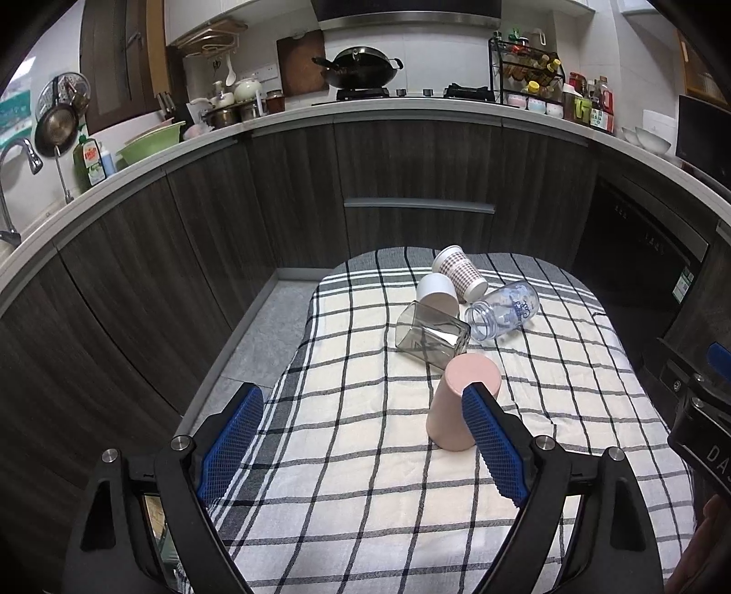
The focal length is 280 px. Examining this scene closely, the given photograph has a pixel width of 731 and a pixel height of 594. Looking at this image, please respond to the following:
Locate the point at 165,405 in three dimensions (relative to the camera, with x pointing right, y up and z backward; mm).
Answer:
(-623, -299, -688)

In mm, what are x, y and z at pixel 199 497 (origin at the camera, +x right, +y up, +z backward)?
(-41, -47, -50)

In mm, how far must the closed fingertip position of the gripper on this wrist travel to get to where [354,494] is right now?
216

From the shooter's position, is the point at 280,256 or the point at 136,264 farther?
the point at 280,256

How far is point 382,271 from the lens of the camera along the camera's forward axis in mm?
581

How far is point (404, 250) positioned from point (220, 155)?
77.4cm

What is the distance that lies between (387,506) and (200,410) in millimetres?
896

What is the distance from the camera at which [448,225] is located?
1.054m

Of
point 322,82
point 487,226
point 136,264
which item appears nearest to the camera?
point 136,264

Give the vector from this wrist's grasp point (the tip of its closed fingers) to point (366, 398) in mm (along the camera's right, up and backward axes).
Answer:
(4, -84, -233)

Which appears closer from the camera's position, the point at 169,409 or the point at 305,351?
the point at 305,351

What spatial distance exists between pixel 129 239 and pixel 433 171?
3.298 ft

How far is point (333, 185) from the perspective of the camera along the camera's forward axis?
3.394 ft

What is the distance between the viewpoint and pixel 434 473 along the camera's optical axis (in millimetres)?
277

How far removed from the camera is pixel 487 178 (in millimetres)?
887

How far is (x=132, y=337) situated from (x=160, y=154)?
0.513 meters

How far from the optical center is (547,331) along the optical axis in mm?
415

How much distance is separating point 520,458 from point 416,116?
3.357ft

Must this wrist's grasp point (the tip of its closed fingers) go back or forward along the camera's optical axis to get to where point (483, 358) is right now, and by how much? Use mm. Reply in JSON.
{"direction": "forward", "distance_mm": 136}

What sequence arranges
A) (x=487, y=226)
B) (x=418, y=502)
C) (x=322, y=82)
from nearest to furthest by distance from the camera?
(x=418, y=502) → (x=487, y=226) → (x=322, y=82)

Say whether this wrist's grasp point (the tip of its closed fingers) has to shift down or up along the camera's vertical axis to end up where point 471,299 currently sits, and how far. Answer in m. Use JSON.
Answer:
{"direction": "up", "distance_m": 0.053}

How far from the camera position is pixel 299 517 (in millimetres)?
234

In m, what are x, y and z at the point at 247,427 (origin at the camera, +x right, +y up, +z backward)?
(-0.042, -0.043, -0.090)

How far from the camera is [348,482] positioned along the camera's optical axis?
0.276 meters

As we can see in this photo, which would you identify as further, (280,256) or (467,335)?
(280,256)

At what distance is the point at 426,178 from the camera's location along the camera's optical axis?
947 mm

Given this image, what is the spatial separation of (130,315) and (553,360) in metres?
0.947
